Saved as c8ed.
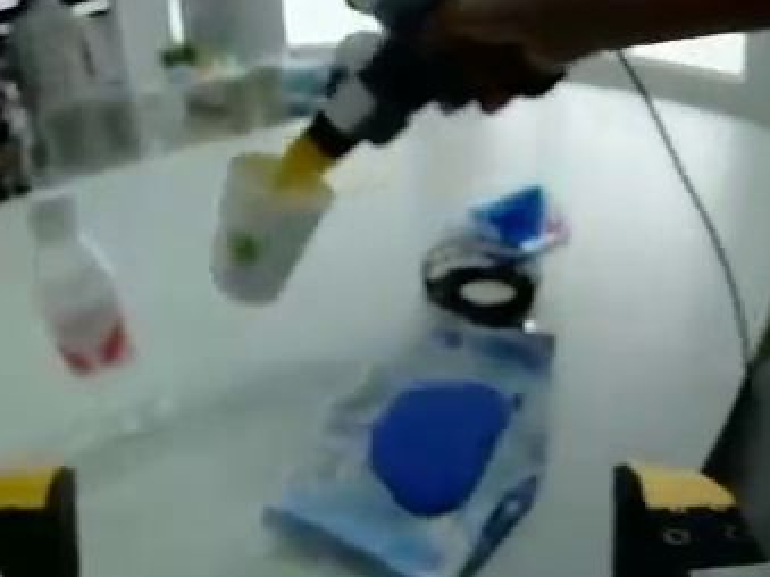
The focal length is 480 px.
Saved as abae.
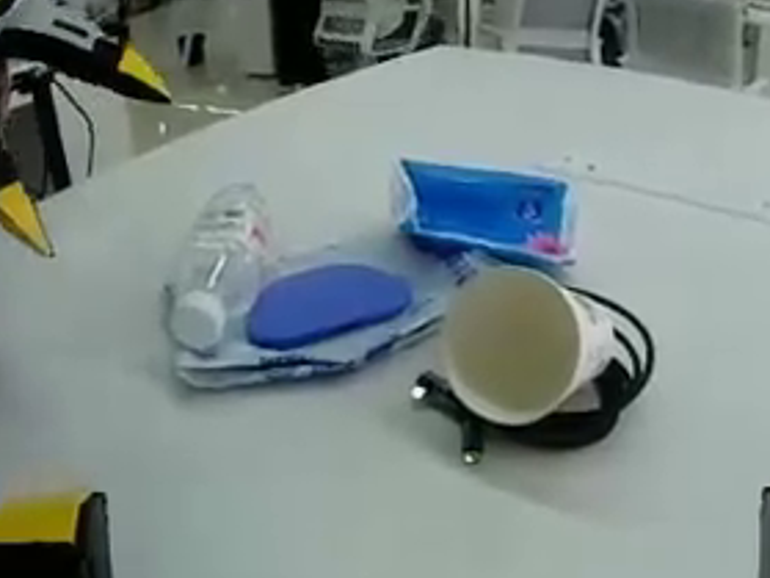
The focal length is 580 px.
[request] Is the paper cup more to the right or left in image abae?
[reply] Right
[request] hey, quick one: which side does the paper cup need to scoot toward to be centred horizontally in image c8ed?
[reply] Right
